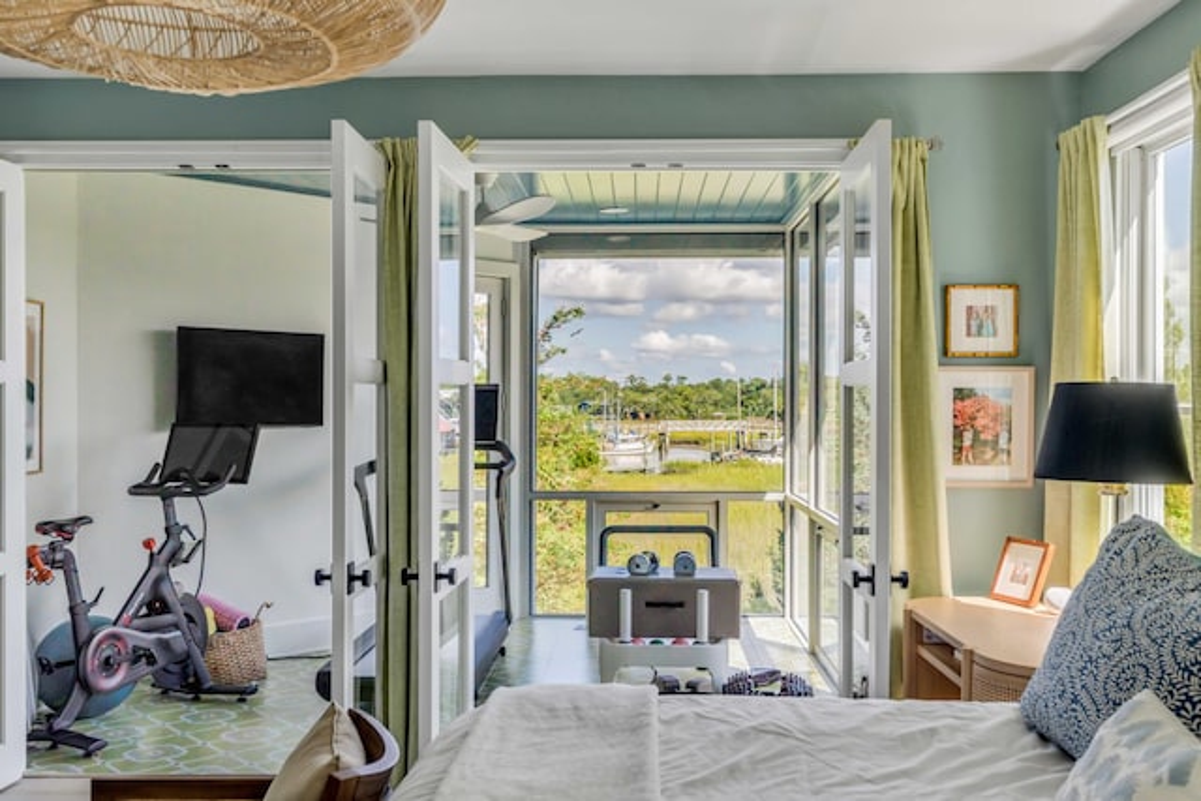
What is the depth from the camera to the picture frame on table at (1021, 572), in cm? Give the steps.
Edges: (1030, 539), (1012, 604)
True size parallel to the image plane: about 22.4 cm
Size in the image = sqrt((1030 - 1012)^2 + (604 - 539)^2) = 67 px
Focal length: about 840 px
Depth = focal length * true size / size in the image = 840 * 22.4 / 67 = 280.8 cm
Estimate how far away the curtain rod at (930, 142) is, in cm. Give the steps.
Edges: (846, 143), (943, 143)
True size parallel to the image plane: about 34.6 cm
Size in the image = 943 - 846 = 97 px
Depth = focal length * true size / size in the image = 840 * 34.6 / 97 = 299.6 cm
